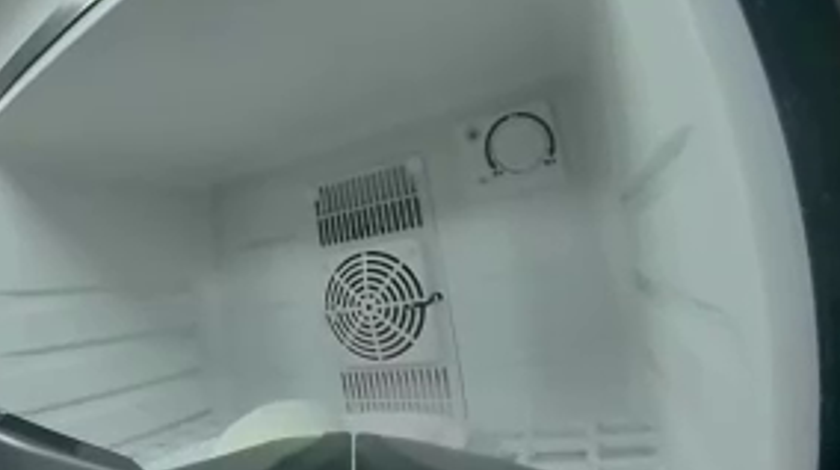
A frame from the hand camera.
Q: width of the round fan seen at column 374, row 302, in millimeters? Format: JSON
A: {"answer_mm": 76}
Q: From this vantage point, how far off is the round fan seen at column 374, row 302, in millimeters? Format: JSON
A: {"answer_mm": 317}
